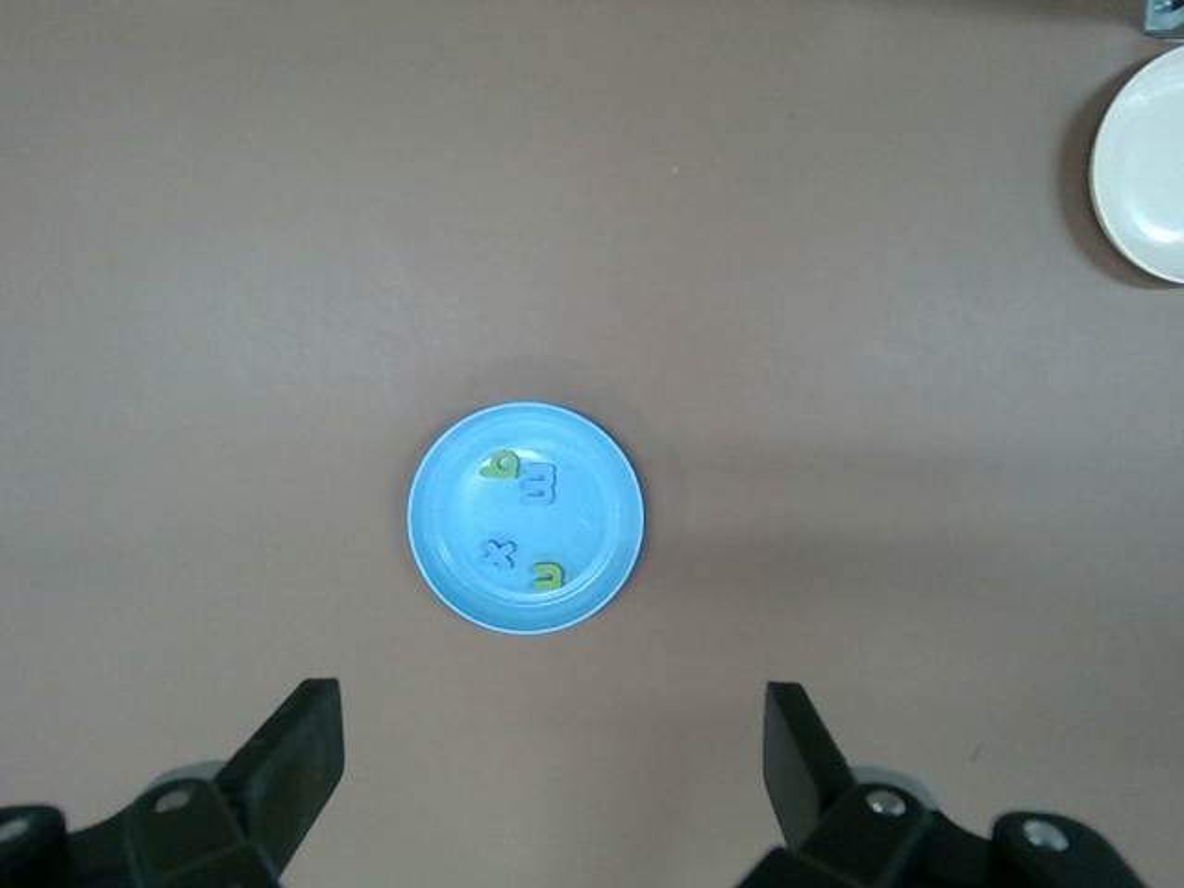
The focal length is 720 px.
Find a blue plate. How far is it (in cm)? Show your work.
Location: (524, 509)
Edges: (407, 518), (642, 518)
Apparent span = 642 - 407 = 235 px
Actual span ~ 20.0 cm
Depth = focal length * actual span / apparent span = 720 * 20.0 / 235 = 61.3 cm
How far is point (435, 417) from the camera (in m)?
0.624
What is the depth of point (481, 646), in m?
0.642
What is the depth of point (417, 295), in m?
0.615
